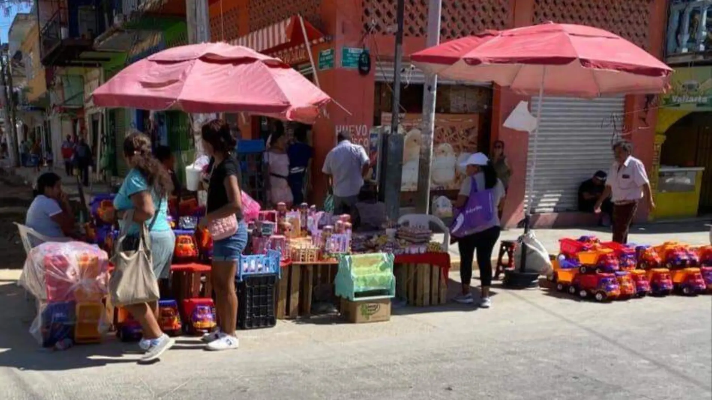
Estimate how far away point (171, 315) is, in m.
5.316
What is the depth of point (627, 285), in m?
7.105
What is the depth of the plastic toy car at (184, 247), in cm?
565.2
